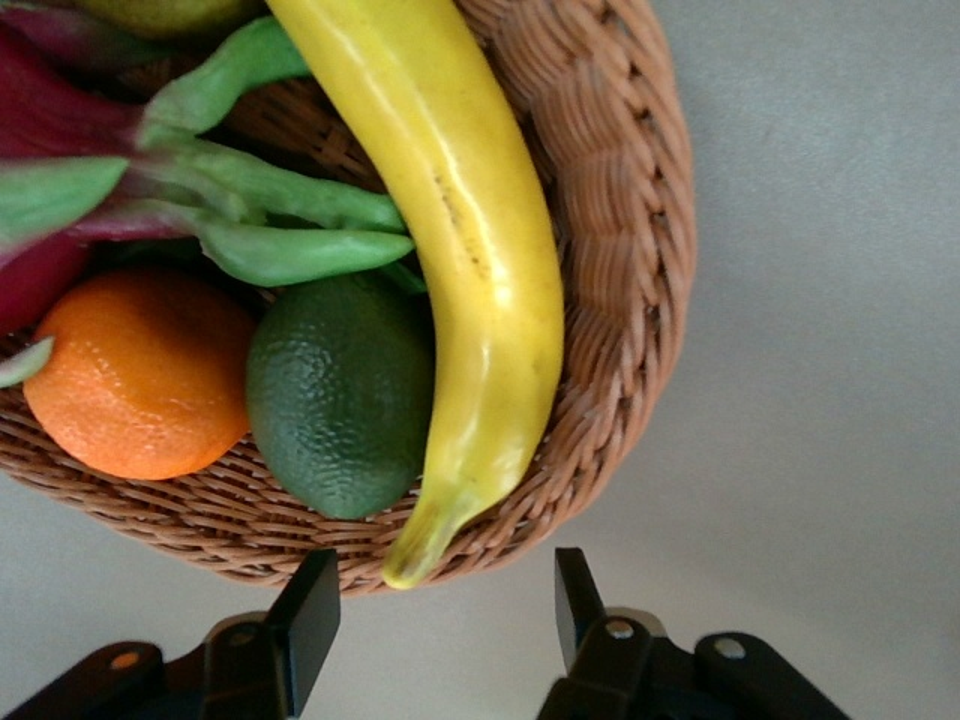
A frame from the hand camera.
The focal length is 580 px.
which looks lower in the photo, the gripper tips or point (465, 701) In the photo, point (465, 701) appears lower than the gripper tips.
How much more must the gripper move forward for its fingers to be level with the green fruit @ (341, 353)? The forward offset of the green fruit @ (341, 353) from the gripper's fingertips along the approach axis is 0.9 cm.
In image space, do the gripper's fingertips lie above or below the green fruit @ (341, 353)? In the image, the gripper's fingertips are below the green fruit @ (341, 353).
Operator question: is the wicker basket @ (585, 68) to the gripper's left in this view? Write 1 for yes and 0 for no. 0
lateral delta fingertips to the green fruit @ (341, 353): Lining my fingers up with the green fruit @ (341, 353) takes a sideways move of 3.0 cm to the left.
